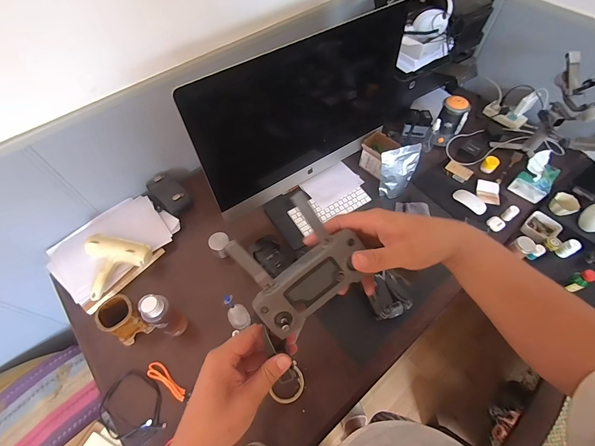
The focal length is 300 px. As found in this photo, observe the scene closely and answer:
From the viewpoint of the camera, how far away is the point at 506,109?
4.048ft

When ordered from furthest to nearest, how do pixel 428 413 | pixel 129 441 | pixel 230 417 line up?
pixel 428 413 → pixel 129 441 → pixel 230 417

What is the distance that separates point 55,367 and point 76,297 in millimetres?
522

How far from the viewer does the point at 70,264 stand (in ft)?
3.044

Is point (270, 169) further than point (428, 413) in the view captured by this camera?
No

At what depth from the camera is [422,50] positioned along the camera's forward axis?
3.274ft

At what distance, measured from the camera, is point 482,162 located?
1.113 meters

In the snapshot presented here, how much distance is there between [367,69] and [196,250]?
3.983 ft

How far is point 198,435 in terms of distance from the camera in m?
0.289

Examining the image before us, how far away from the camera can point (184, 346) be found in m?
0.900

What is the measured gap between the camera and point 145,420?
74.2 centimetres

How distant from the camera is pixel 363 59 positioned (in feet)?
4.859

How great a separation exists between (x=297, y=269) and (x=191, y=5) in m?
1.362

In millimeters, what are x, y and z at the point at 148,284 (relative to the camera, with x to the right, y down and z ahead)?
(-461, 191, 923)

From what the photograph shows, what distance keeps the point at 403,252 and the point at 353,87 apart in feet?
4.796

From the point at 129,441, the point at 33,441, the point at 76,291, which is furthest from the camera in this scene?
the point at 33,441

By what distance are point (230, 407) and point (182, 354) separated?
0.676 m

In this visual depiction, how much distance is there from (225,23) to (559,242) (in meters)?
1.398

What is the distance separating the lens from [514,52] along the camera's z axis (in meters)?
1.320

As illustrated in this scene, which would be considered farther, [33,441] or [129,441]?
[33,441]

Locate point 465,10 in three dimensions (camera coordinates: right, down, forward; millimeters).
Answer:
(647, -819, 1146)

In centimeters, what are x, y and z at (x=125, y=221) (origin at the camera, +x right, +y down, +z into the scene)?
(-58.4, -0.5, 101.2)

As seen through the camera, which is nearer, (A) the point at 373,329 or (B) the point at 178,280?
(A) the point at 373,329
